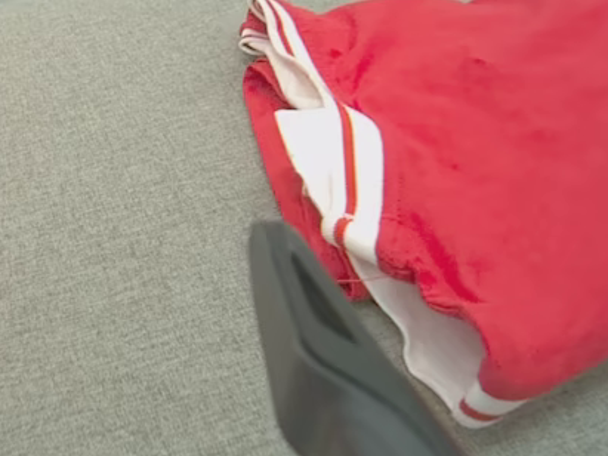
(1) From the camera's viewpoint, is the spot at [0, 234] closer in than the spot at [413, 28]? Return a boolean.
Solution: true
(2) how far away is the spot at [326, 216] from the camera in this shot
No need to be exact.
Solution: about 246 mm
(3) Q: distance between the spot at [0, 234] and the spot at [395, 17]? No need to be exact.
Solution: about 198 mm
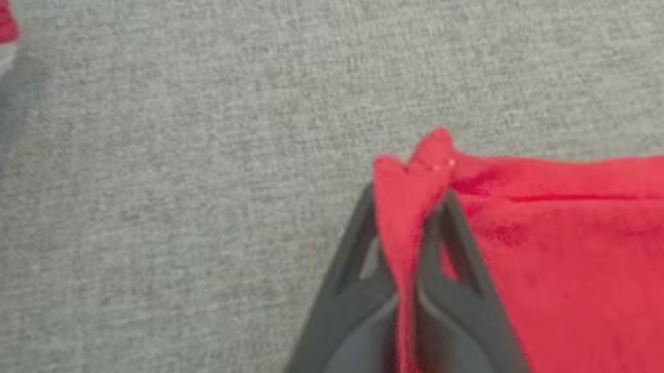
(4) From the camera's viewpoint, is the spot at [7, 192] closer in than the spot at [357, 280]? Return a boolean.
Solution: false
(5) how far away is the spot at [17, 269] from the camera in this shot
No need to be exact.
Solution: about 121 mm
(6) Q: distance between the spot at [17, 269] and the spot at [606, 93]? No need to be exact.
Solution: about 121 mm
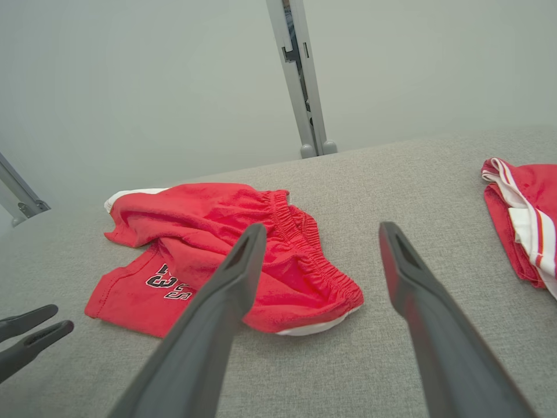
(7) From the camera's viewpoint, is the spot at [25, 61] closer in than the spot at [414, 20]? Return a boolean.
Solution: false
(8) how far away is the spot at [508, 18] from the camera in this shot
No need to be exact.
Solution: about 587 mm
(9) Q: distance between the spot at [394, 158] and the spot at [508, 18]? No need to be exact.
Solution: about 537 mm
